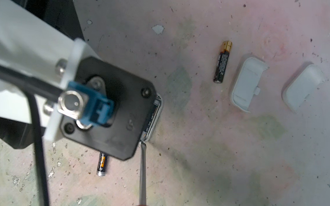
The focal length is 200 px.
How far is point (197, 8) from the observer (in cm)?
24.8

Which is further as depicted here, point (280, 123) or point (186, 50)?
point (280, 123)

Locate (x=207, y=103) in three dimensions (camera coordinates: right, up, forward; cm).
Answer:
(4.7, -0.3, 24.0)

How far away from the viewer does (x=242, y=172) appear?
0.244m

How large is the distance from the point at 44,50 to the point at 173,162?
6.78 inches

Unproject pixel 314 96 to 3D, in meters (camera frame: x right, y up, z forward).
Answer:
(0.183, 0.005, 0.279)

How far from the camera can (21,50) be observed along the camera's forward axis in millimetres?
87

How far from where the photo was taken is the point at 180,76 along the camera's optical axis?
23.5 cm

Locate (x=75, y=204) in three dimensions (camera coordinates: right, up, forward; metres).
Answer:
(-0.097, -0.102, 0.189)

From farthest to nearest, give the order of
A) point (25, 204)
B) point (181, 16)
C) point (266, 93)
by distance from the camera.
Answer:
1. point (266, 93)
2. point (181, 16)
3. point (25, 204)

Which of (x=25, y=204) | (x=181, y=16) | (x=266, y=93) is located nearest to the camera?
(x=25, y=204)

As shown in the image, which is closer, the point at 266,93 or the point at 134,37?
the point at 134,37

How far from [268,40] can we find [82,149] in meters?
0.248

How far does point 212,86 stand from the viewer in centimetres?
24.4

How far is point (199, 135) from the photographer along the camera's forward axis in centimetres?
23.4

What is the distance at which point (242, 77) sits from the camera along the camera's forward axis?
25.2 cm

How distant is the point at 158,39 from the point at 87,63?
16.8cm

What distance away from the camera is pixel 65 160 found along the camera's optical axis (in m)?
0.192

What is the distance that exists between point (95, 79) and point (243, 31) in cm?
23.0

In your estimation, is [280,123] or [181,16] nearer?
[181,16]

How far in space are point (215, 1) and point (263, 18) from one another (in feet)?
0.206

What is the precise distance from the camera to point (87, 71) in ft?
0.238

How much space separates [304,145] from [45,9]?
1.000ft
